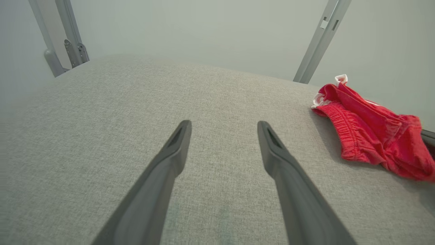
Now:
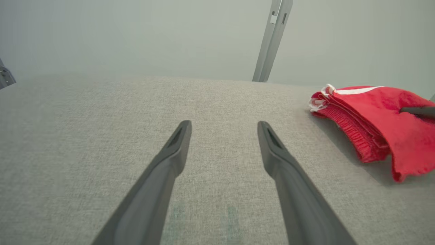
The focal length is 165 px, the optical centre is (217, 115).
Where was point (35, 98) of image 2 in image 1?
[122, 70]
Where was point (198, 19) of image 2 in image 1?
[250, 18]
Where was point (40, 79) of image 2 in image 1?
[122, 56]
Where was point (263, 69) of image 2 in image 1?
[305, 71]
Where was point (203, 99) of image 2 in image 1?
[252, 89]
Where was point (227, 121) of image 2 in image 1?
[273, 110]
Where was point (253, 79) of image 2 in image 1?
[292, 81]
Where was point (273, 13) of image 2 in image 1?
[325, 18]
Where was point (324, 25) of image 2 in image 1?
[377, 35]
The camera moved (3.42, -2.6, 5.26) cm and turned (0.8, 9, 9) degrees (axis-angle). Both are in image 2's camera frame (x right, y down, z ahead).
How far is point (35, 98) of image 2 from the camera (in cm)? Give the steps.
Match in image 1: (122, 70)
Lens distortion: too large to triangulate
Depth by eye ≈ 24.9 cm
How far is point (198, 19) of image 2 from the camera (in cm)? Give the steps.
Match in image 1: (250, 18)
Lens distortion: small
Corrected for the turn = (250, 18) rotated by (-0.8, -9, -9) degrees = (209, 20)
Disparity in x = 209 − 198 = 11 px
Pixels from centre = 209 − 217 = -8 px
Depth = (focal length × move right − pixels from centre × move ahead) ÷ disparity = (165 × 3.42 − (-8) × 5.26) ÷ 11 = (564.3 − (-42.08)) ÷ 11 = 606.38 ÷ 11 = 55.1 cm
